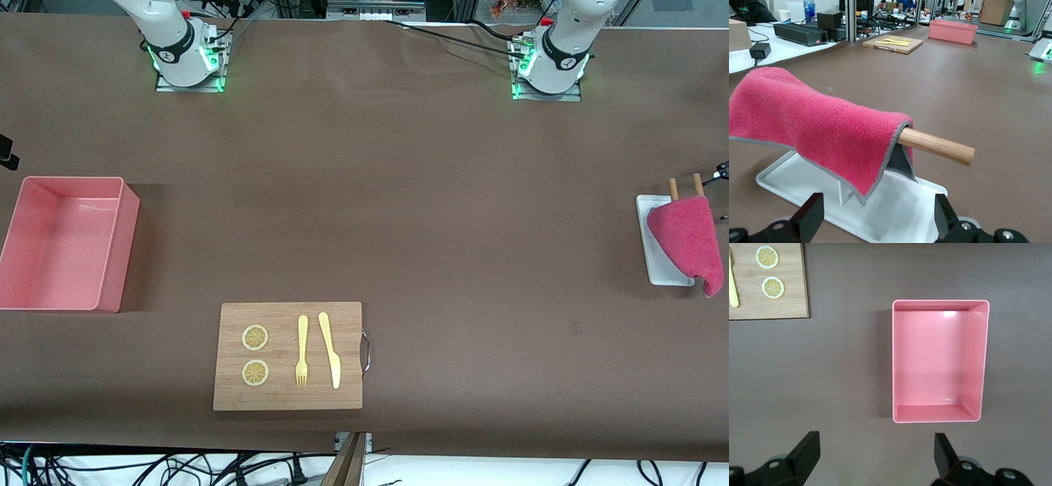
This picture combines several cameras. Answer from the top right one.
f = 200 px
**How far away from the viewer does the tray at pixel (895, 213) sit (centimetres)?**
23.9 centimetres

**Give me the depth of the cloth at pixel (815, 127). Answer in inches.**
7.1 inches

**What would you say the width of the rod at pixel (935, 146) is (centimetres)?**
1.4 centimetres

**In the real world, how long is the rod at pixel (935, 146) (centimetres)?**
5.8 centimetres

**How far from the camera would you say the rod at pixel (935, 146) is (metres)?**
0.152 metres

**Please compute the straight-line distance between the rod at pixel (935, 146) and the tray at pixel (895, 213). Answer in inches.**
5.1 inches

